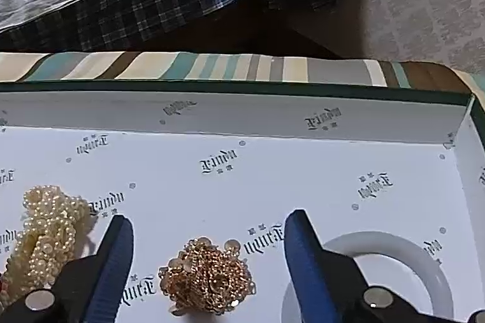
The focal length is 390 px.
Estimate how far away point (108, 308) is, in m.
0.09
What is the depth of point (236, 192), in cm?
18.1
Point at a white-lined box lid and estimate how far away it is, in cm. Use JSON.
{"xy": [206, 113], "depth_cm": 19.8}
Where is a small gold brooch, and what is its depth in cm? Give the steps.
Location: (209, 275)
Edges: (163, 294), (245, 262)
Span in the image = √((245 − 163)² + (294 − 262)²) = 88 px
True span ≈ 3.6 cm
Depth = focal length × true span / span in the image = 390 × 3.6 / 88 = 16.0 cm
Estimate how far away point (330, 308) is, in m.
0.07
